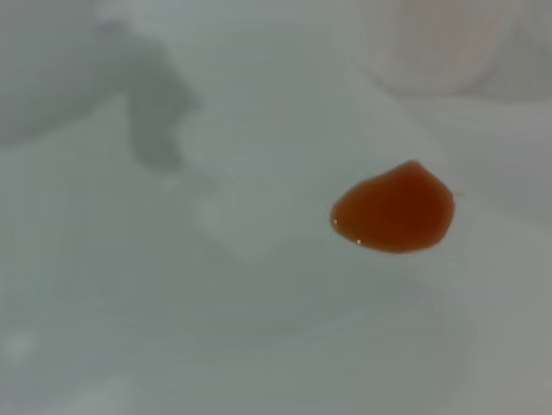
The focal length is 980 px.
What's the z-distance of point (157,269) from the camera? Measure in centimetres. Somewhere near 31.2 cm.
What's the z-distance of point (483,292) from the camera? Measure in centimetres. Somewhere near 30.8 cm.
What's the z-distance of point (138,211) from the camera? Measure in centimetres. Somewhere near 32.5 cm.
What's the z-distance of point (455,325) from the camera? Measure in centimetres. Somewhere near 30.1 cm.
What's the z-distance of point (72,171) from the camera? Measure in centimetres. Somewhere near 33.6 cm.
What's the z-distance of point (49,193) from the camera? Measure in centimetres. Somewhere near 33.0 cm.
